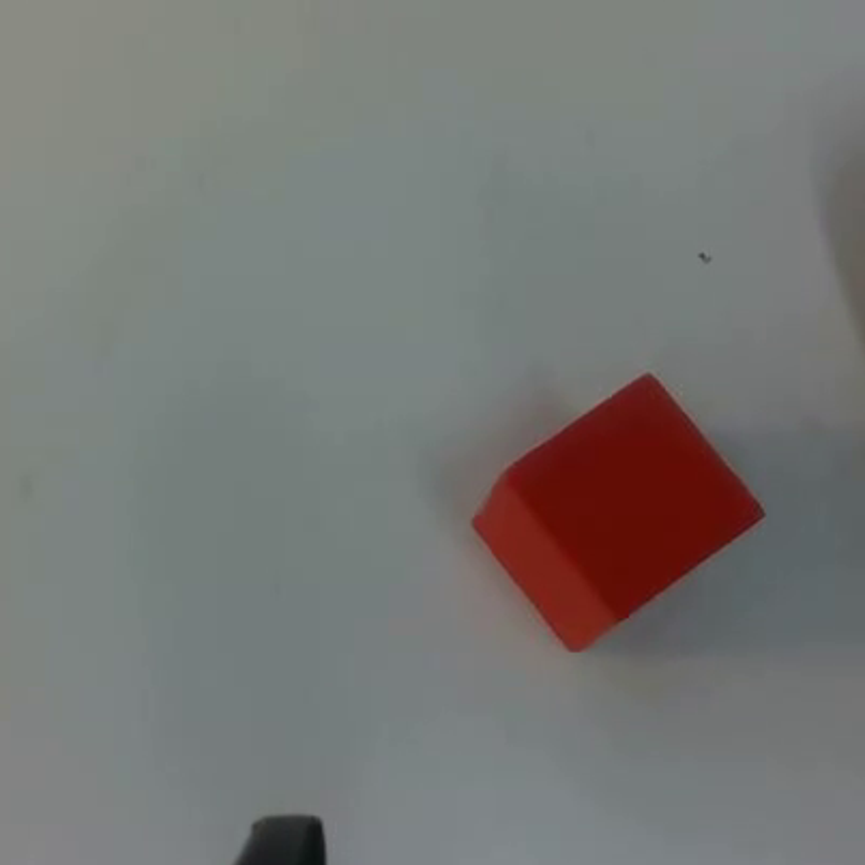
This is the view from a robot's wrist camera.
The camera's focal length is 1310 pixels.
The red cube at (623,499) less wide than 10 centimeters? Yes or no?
yes
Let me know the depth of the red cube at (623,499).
The red cube at (623,499) sits about 33.2 centimeters away.
